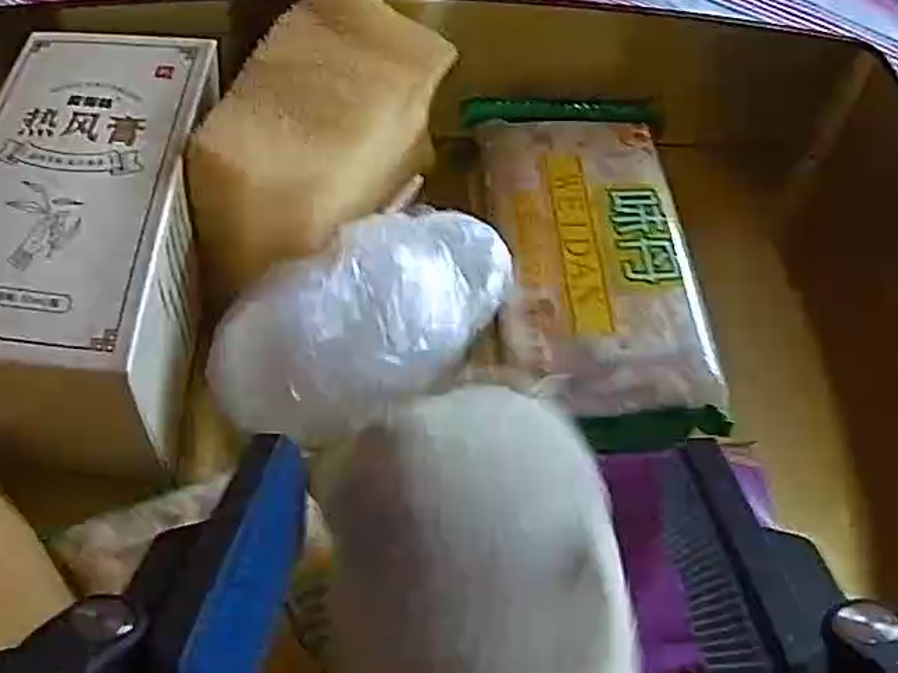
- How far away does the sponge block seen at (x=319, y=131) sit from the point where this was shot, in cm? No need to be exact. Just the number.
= 18
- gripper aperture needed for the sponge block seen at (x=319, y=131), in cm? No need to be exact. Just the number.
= 4
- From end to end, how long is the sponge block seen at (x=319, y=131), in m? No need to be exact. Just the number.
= 0.08
